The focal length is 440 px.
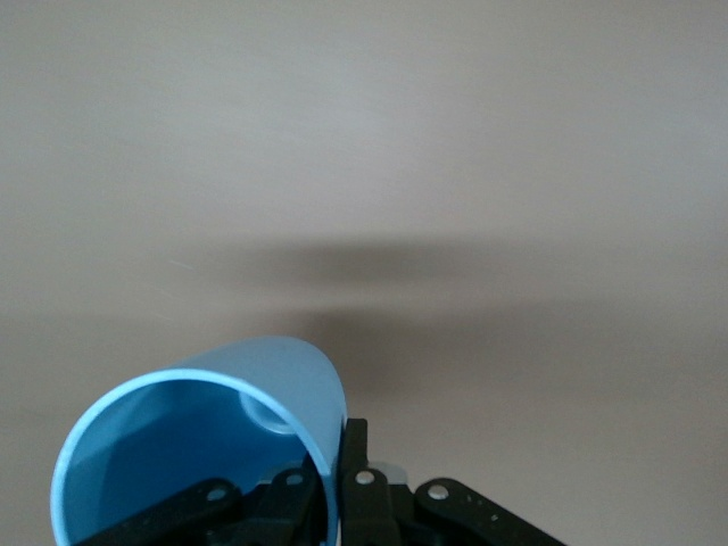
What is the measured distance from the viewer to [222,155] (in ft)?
0.93

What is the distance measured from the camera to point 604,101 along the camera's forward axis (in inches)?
11.43

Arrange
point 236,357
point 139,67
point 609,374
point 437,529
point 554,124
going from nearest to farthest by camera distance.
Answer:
1. point 437,529
2. point 236,357
3. point 139,67
4. point 554,124
5. point 609,374

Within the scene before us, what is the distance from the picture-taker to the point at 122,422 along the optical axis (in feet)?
0.46

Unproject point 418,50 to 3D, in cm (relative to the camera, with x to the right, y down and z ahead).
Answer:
(3.2, -14.3, 27.5)

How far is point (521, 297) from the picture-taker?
31.9cm

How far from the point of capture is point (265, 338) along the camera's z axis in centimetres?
24.4

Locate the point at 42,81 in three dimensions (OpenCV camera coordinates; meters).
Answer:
(-0.197, -0.119, 0.265)

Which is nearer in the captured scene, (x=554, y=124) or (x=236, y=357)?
(x=236, y=357)

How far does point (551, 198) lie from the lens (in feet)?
1.00

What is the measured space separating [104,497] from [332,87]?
9.57 inches

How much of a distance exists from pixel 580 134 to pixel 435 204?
4.25 inches

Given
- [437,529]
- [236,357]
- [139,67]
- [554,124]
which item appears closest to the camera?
[437,529]

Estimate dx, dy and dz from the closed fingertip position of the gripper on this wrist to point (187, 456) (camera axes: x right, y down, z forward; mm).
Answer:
(-59, 7, 5)

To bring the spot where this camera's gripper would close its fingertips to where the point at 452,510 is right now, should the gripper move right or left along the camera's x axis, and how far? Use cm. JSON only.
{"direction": "right", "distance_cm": 3.0}

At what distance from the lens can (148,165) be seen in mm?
280

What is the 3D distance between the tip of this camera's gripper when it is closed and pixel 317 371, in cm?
3.4

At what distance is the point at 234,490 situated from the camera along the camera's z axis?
0.11 metres

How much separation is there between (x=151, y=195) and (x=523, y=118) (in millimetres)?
249

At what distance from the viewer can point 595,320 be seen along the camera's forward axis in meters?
0.33

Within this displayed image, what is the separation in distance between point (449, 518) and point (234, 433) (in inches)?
4.96

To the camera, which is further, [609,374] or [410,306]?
[609,374]

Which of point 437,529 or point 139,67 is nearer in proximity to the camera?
point 437,529

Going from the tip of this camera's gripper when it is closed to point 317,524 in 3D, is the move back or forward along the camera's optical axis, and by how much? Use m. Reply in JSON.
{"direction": "back", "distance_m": 0.040}

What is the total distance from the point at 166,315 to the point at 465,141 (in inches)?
9.27

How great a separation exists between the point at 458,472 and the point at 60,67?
1.288ft

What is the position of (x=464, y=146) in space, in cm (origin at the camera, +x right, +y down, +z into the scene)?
(6.4, -8.7, 29.1)
